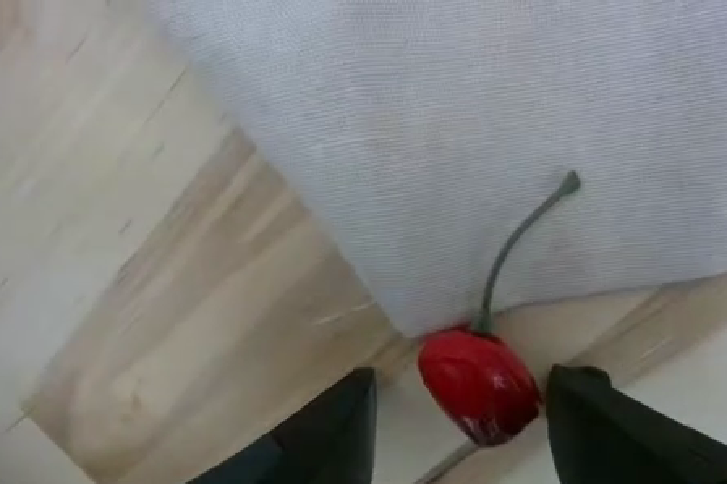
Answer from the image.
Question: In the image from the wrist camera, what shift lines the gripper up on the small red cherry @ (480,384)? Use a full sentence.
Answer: Aiming the tool tip at the small red cherry @ (480,384) without moving forward requires 3mm right and 8mm up.

